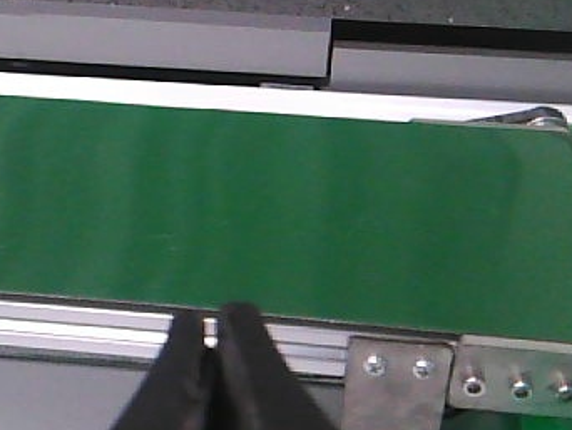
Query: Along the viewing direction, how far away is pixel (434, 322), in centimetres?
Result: 28 centimetres
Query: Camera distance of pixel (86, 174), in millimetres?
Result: 346 millimetres
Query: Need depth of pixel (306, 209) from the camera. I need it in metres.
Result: 0.34 metres
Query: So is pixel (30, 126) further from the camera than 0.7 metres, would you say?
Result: no
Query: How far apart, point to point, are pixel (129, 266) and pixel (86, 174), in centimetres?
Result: 7 centimetres
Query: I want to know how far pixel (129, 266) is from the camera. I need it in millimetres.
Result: 296 millimetres
